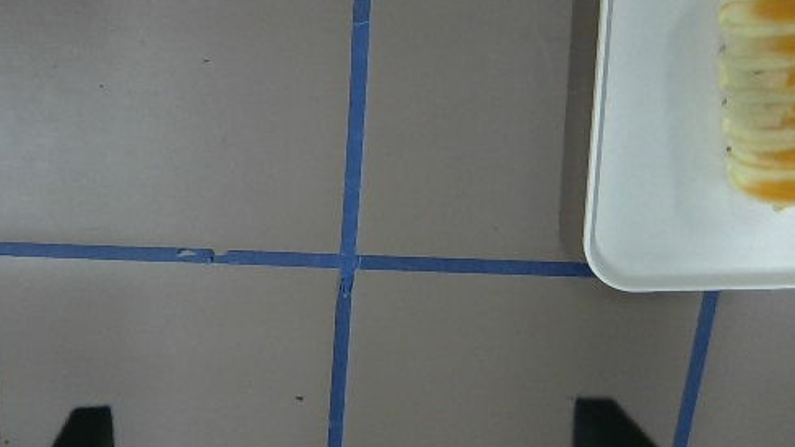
Question: what's the side-to-side gap from the fingers to the plate @ (667, 226)
Report lengths in mm.
Answer: 232 mm right

Question: In the direction the fingers point, how far is the plate @ (667, 226) ahead of the jaws (mm)?
Answer: 317 mm

